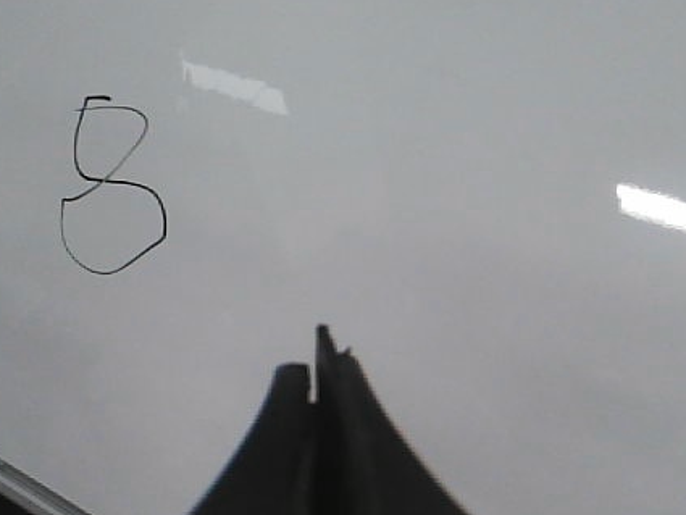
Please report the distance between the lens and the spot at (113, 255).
46.5 cm

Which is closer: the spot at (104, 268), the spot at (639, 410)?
the spot at (639, 410)

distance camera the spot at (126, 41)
46.3 cm

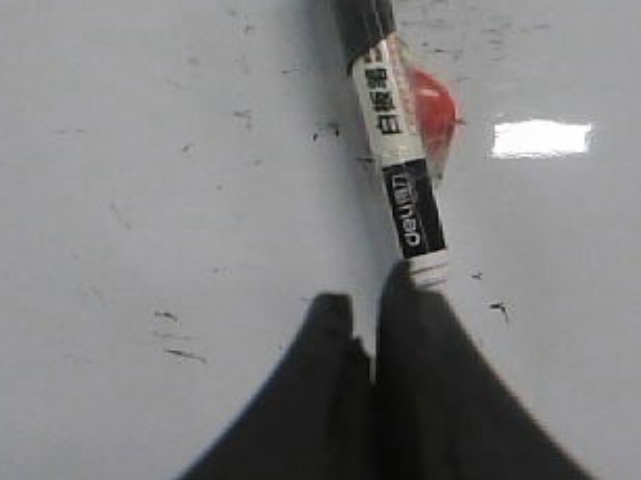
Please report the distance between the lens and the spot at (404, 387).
10.7 cm

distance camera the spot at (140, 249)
33.3 cm

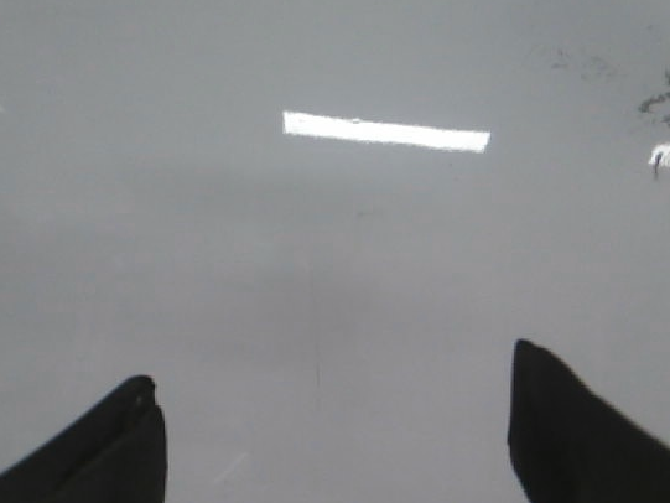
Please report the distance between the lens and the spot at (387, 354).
34.5 cm

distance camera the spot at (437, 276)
33.9 cm

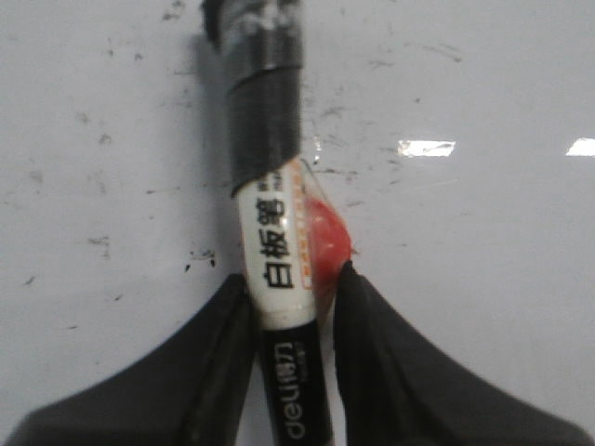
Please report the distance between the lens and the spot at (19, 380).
12.4 cm

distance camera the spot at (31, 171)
12.3 cm

